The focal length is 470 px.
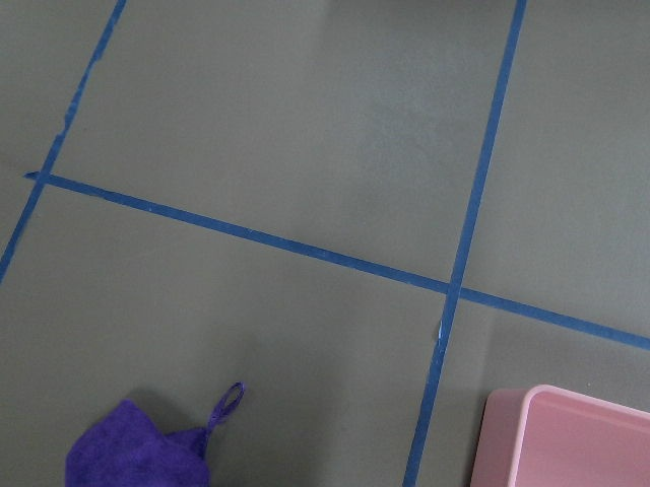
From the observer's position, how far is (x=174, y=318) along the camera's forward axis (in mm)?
421

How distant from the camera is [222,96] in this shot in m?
0.47

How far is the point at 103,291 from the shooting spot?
42.8 centimetres

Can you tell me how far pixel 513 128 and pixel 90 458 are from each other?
0.47 m

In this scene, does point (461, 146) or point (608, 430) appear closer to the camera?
point (608, 430)

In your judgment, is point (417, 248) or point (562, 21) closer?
point (417, 248)

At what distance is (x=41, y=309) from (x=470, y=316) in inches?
15.21

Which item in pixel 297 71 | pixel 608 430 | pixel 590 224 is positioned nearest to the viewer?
pixel 608 430

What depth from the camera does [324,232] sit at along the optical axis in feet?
1.43

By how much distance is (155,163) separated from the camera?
45.4 centimetres

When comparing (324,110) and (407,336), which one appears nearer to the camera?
(407,336)

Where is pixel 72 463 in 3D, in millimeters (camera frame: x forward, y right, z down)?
(366, -198, 173)

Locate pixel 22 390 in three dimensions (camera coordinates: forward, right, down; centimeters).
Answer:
(41.0, -26.6, 13.0)

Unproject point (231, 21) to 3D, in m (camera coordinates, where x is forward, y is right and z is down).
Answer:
(0.488, -0.099, -0.229)

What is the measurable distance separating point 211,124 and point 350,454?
12.98 inches

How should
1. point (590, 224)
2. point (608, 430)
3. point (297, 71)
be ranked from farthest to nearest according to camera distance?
point (297, 71)
point (590, 224)
point (608, 430)

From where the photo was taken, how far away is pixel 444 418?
1.298 ft

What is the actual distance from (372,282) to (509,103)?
22.3cm

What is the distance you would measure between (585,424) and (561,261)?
13.9cm

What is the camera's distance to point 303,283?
0.42 m

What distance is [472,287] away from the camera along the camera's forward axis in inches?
16.53

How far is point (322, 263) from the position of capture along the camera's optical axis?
1.406 ft

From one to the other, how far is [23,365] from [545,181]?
50.3 centimetres
